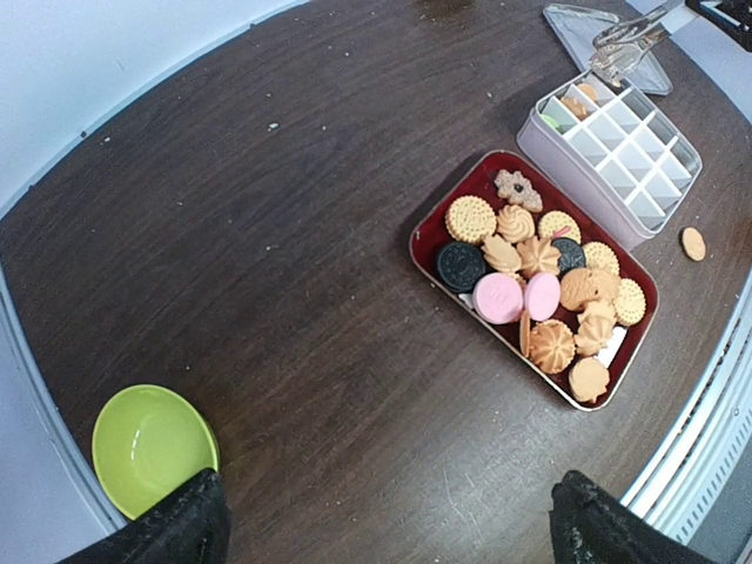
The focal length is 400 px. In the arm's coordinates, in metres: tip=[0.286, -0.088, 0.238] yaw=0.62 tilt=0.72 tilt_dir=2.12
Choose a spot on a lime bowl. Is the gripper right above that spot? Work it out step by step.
Lime bowl: at (153, 441)
Going straight down, the gripper lands at: (374, 438)
Offset right in the picture ≈ -0.189 m
Offset up in the picture ≈ -0.015 m
Picture right, in the arm's axes = (cos(yaw), sin(yaw)) = (cos(0.62), sin(0.62)) = (0.814, 0.581)
Picture up, in the arm's axes = (-sin(yaw), cos(yaw)) = (-0.581, 0.814)
Move = offset right × picture right + offset up × picture up = -0.189 × (0.814, 0.581) + (-0.015) × (-0.581, 0.814) = (-0.145, -0.122) m
Goal = tip + move = (0.286, -0.088) + (-0.145, -0.122) = (0.141, -0.210) m
Length of the move = √((-0.145)² + (-0.122)²) = 0.189 m
Lined up (within 0.02 m)? 0.189 ≥ 0.02, so no
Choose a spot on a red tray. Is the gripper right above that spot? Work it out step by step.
Red tray: at (429, 235)
Going straight down, the gripper lands at: (374, 438)
Offset right in the picture ≈ 0.048 m
Offset up in the picture ≈ 0.177 m
Picture right, in the arm's axes = (cos(yaw), sin(yaw)) = (cos(0.62), sin(0.62)) = (0.814, 0.581)
Picture up, in the arm's axes = (-sin(yaw), cos(yaw)) = (-0.581, 0.814)
Move = offset right × picture right + offset up × picture up = 0.048 × (0.814, 0.581) + 0.177 × (-0.581, 0.814) = (-0.064, 0.172) m
Goal = tip + move = (0.286, -0.088) + (-0.064, 0.172) = (0.222, 0.084) m
Length of the move = √((-0.064)² + 0.172²) = 0.184 m
Lined up (within 0.02 m)? 0.184 ≥ 0.02, so no
